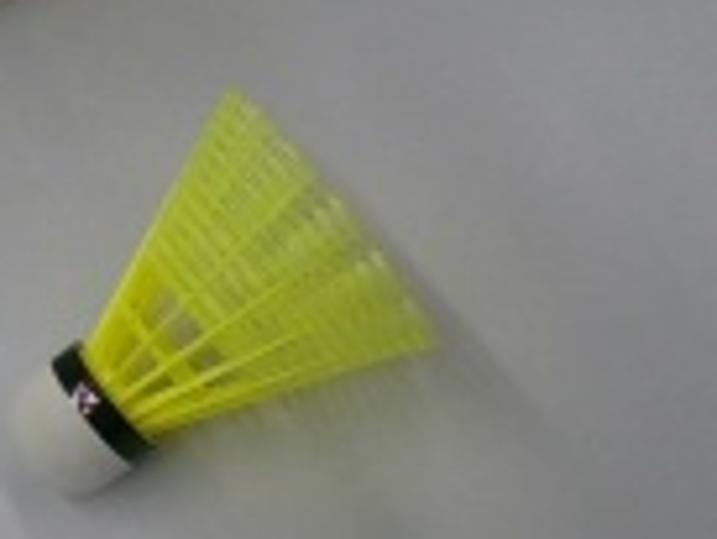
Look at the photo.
Report the depth value at the spot at pixel x=400, y=504.
A: 29 millimeters
B: 57 millimeters
C: 114 millimeters
D: 227 millimeters
D
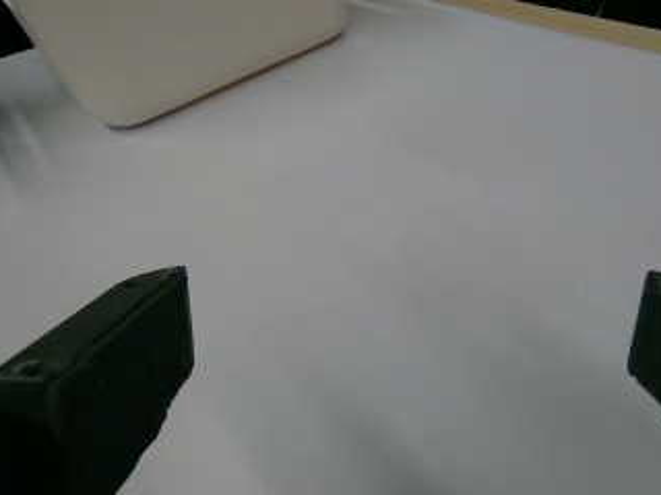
Report the depth value at the spot at pixel x=236, y=343.
A: 383 millimeters
B: 203 millimeters
B
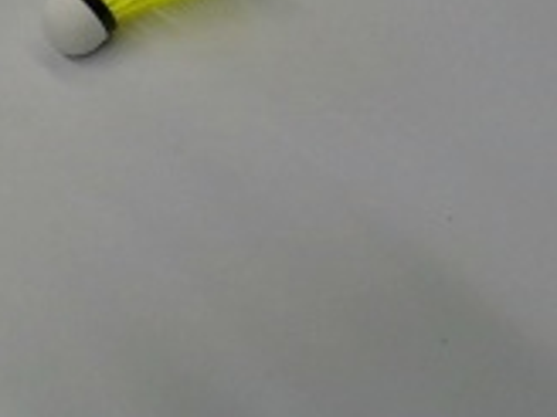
Report the depth value at the spot at pixel x=154, y=5.
A: 942 millimeters
B: 292 millimeters
C: 524 millimeters
B
